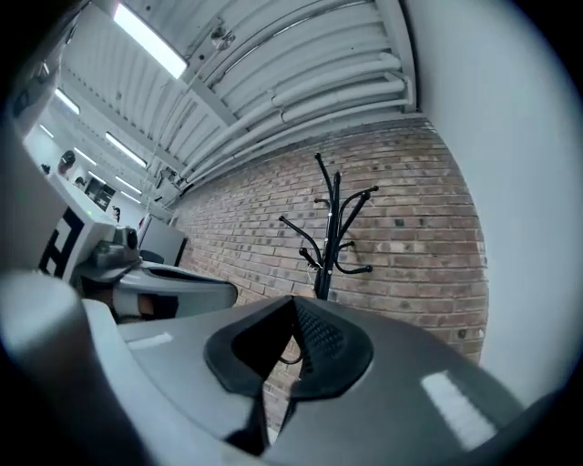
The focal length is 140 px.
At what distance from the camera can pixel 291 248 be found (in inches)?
29.18

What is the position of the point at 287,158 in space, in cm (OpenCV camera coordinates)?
(-5.8, -63.2, 112.8)

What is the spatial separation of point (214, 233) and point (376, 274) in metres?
1.328

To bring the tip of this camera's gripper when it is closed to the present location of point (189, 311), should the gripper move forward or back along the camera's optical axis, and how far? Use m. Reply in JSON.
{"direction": "back", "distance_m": 0.022}

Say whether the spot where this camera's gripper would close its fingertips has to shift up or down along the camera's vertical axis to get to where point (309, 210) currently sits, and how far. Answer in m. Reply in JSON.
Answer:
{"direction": "up", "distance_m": 0.167}

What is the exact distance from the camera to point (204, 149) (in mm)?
1398

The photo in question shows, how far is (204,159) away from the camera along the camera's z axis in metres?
1.793

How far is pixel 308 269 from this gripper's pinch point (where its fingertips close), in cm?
55.9

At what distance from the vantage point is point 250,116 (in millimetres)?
964

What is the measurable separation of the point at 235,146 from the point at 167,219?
301.4cm

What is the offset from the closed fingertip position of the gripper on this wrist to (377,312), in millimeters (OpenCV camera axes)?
(326, 261, 325)

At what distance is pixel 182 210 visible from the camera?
2311 millimetres

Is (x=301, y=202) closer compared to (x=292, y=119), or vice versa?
(x=301, y=202)

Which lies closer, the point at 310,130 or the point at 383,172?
the point at 383,172

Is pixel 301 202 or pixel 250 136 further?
pixel 250 136

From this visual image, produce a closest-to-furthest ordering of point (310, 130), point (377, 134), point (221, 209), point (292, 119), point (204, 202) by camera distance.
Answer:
1. point (377, 134)
2. point (292, 119)
3. point (310, 130)
4. point (221, 209)
5. point (204, 202)

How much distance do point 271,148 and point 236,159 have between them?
1.791 ft

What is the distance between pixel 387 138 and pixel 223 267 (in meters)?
1.475

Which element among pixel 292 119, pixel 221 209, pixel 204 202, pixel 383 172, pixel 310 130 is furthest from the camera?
pixel 204 202

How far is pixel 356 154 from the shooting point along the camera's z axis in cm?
77.9

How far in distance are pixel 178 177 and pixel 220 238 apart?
2.087m

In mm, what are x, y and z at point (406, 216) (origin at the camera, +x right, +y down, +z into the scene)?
(499, -64, 508)

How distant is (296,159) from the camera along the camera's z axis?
1.055 metres

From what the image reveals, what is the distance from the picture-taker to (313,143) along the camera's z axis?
104.7 cm

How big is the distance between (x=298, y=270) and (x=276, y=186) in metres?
0.671

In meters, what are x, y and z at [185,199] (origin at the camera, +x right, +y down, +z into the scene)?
(-2.403, -0.682, 2.546)

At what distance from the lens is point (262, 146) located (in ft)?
4.424
